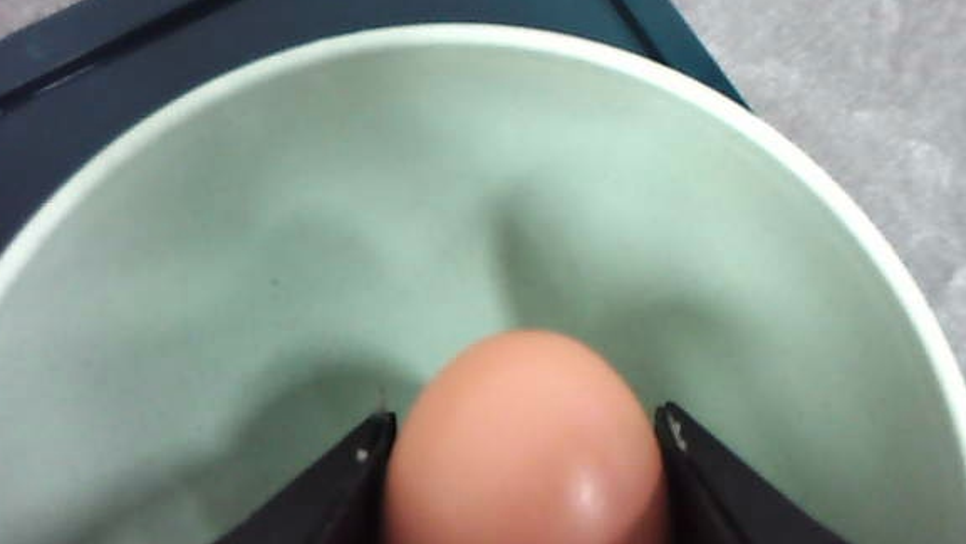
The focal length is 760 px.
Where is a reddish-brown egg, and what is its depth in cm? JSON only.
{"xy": [527, 531], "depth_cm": 9.6}
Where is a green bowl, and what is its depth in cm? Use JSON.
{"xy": [254, 276], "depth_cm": 12.7}
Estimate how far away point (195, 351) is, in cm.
12.5
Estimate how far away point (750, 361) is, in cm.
12.8
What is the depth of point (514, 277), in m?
0.148
